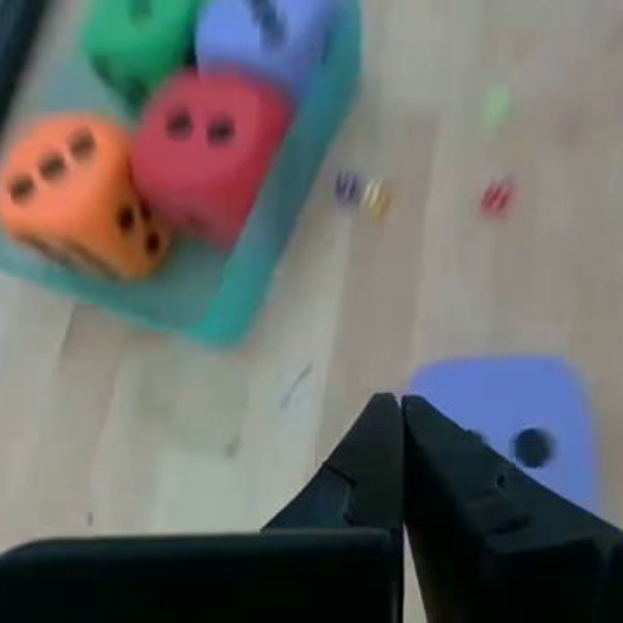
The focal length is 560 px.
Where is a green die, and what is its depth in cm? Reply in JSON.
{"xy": [137, 37], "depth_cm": 32.6}
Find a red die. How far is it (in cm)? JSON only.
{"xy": [217, 118], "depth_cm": 29.6}
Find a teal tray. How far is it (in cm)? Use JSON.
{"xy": [210, 308], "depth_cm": 29.4}
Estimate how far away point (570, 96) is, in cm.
35.9
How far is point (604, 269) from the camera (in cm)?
32.4
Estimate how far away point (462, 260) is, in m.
0.340
